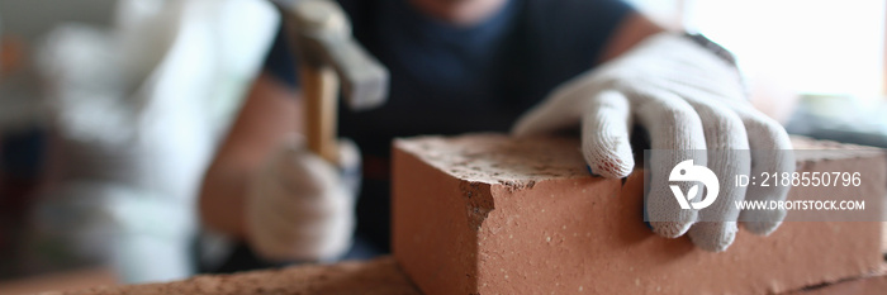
Could you estimate how far the spot at 466,188 is from the camera?
Options: 19cm | 31cm
31cm
Find the distance between the white work glove at 677,124 and the spot at 449,37.
Options: 77cm | 49cm
49cm
closer to camera: the white work glove at 677,124 or the spot at 449,37?
Options: the spot at 449,37 | the white work glove at 677,124
the white work glove at 677,124
Depth estimate for the wooden hammer handle, please.
Options: 34cm | 54cm
54cm
